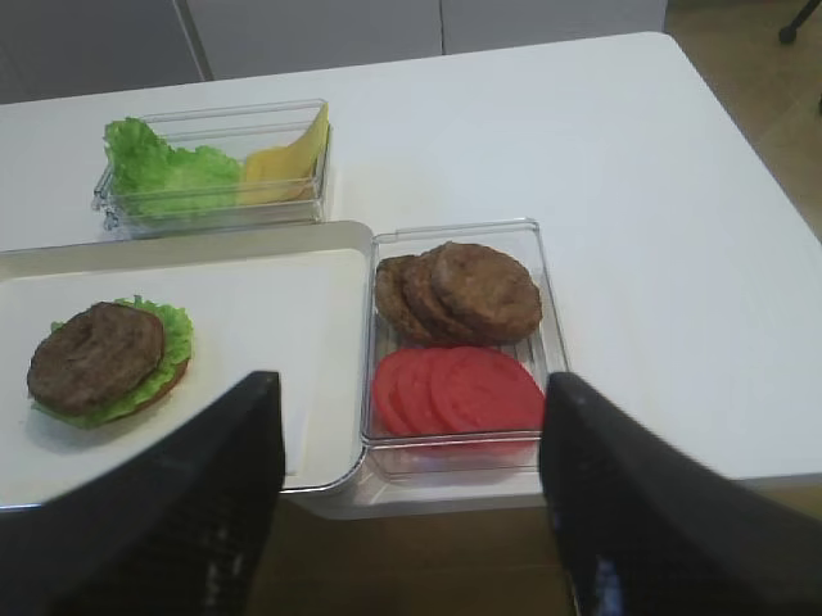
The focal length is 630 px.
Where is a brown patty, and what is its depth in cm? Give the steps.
Location: (483, 285)
Edge pixels: (435, 258), (538, 320)
Size in pixels = √((538 − 435)² + (320 − 258)²) = 120 px
Real size ≈ 8.7 cm
Distance = focal length × real size / size in pixels = 630 × 8.7 / 120 = 45.7 cm
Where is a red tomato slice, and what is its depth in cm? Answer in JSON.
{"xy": [394, 365], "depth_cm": 42.5}
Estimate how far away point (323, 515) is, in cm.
40.8
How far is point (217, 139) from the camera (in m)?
0.667
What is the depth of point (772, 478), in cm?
38.8
